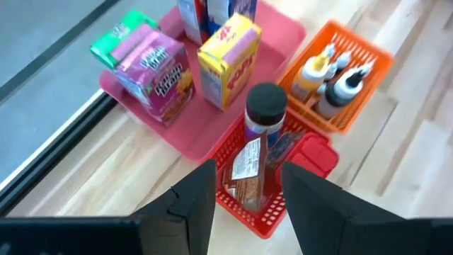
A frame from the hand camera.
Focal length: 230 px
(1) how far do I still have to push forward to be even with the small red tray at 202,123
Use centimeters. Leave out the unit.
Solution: 24.5
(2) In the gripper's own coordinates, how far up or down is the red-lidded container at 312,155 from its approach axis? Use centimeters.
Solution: down: 5.3
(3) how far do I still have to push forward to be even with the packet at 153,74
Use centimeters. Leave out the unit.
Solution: 15.3
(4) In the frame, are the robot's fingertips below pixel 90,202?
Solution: no
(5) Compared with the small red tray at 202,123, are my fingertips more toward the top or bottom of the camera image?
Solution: bottom
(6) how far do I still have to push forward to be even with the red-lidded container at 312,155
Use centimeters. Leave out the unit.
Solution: 12.3
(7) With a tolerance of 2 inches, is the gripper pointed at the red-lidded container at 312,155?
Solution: no
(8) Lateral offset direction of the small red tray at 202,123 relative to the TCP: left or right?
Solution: left
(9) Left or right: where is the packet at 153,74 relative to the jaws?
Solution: left
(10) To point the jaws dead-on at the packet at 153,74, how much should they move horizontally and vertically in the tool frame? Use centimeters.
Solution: left: 9.1 / up: 2.8
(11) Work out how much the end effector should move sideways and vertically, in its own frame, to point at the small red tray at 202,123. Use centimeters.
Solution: left: 5.3 / down: 5.8
